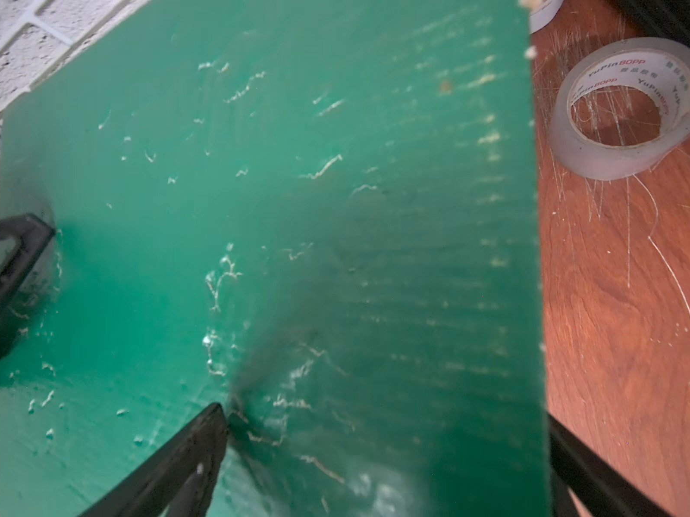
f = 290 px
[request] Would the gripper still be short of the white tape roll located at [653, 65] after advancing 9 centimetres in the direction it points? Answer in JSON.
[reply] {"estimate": true}
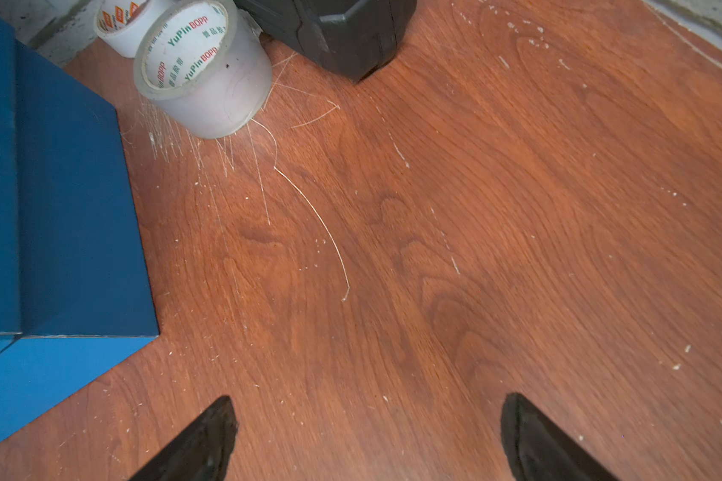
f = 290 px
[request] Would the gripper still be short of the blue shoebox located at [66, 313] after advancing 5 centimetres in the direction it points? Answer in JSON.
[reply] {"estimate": true}
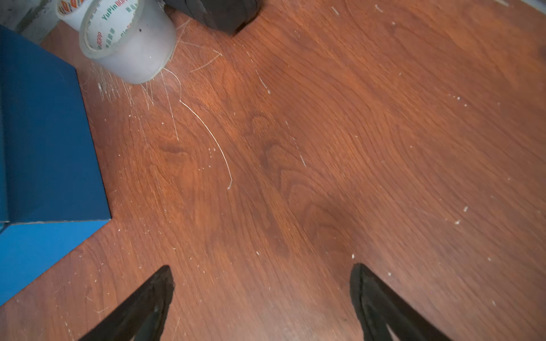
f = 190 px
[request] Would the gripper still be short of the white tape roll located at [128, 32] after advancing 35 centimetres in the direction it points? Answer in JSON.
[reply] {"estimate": false}
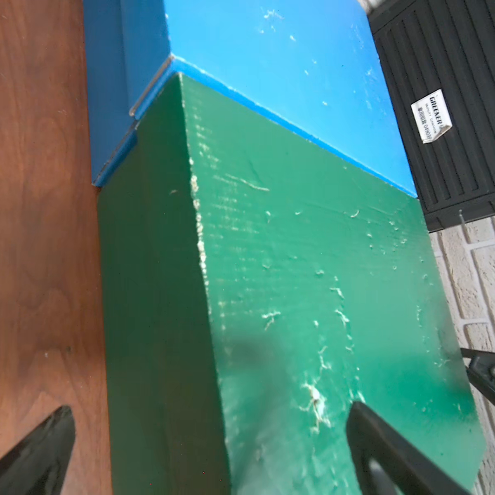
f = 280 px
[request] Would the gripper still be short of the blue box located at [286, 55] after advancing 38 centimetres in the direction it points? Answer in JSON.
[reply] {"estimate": false}
